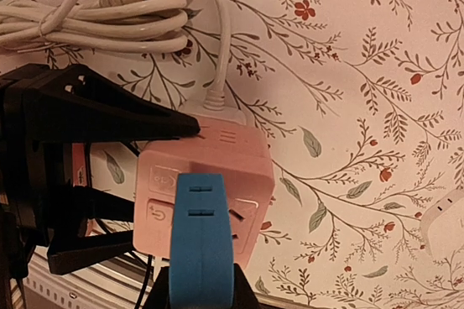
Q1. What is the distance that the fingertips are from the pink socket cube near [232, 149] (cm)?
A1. 6.0 centimetres

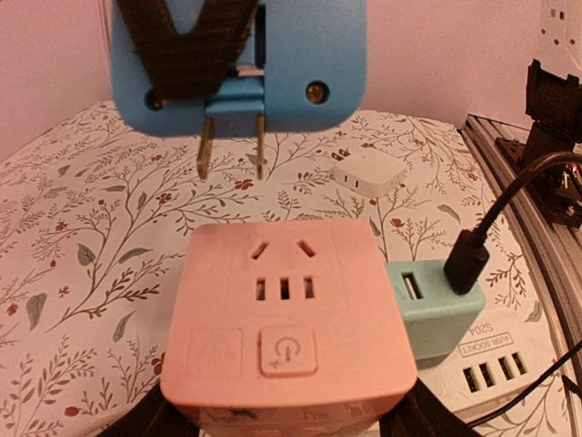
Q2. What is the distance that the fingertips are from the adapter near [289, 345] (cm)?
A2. 3.5 centimetres

